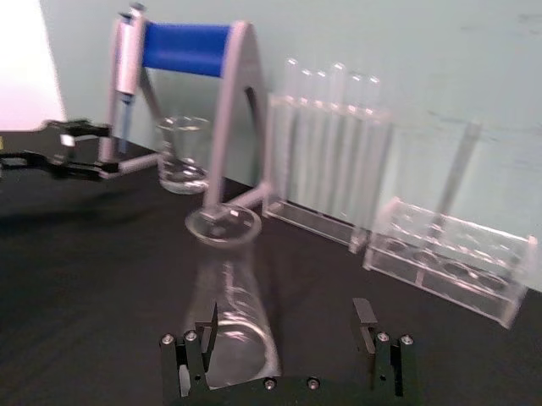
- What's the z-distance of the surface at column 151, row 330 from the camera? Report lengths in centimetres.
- I'd estimate 31.5 centimetres.
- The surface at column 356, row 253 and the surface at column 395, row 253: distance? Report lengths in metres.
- Straight line: 0.050 metres.
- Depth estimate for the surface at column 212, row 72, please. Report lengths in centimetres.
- It's roughly 45.7 centimetres from the lens.
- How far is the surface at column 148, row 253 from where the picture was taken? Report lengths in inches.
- That's 16.7 inches.
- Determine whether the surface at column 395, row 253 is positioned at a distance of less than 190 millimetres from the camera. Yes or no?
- no
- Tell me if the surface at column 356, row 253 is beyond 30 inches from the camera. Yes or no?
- no
